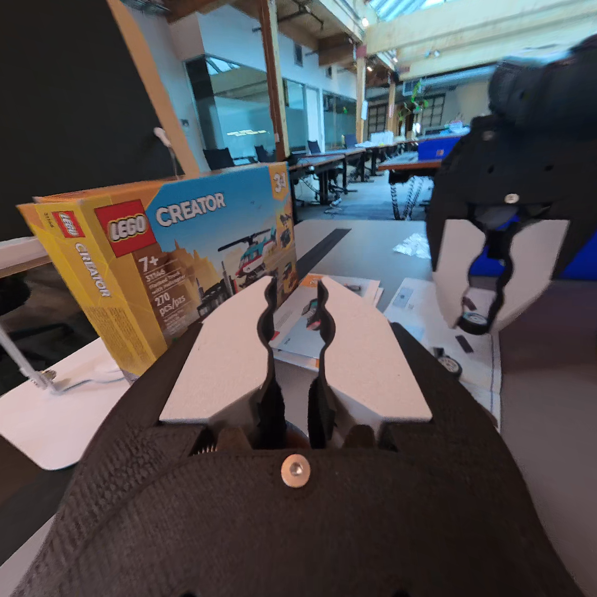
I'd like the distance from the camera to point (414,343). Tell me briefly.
Somewhere near 0.085 m.
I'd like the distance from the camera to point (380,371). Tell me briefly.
Somewhere near 0.075 m.
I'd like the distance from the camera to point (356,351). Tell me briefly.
Somewhere near 0.082 m.
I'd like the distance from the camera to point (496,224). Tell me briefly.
Somewhere near 0.192 m.
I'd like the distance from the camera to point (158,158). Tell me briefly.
Somewhere near 0.286 m.
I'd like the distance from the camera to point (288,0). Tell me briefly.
Somewhere near 4.323 m.
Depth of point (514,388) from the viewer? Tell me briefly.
About 0.222 m from the camera.
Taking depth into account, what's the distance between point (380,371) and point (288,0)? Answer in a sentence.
It comes to 6.692 m.
